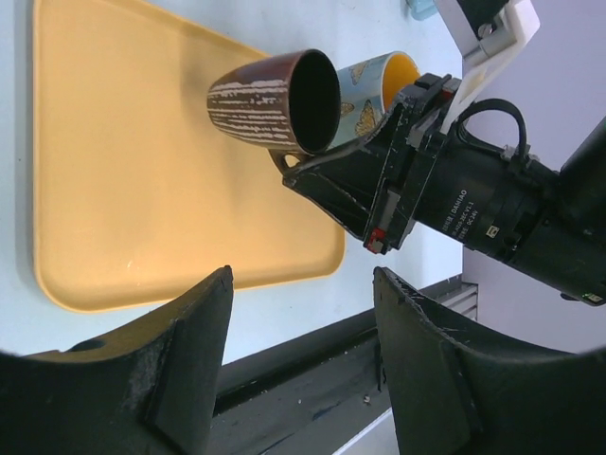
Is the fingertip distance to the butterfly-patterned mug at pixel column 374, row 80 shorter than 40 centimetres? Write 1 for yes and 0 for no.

1

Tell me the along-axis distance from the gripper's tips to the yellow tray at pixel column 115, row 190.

10.8 centimetres

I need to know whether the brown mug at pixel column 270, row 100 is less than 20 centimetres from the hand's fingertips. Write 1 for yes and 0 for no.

1

